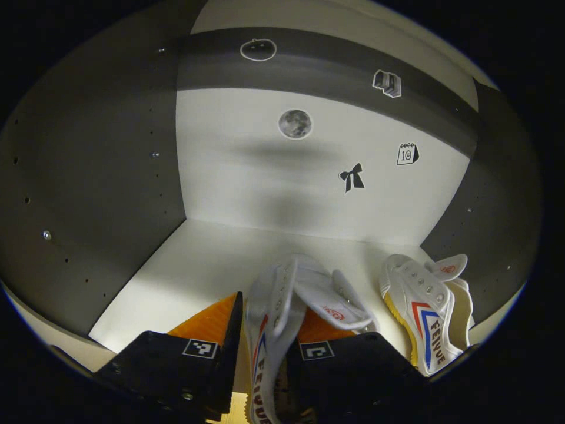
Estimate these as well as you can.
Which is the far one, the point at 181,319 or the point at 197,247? The point at 197,247 lies farther out.
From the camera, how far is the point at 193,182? The point at 193,182 sits about 24.9 centimeters away.
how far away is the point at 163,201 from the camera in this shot It's roughly 21.7 centimeters from the lens.
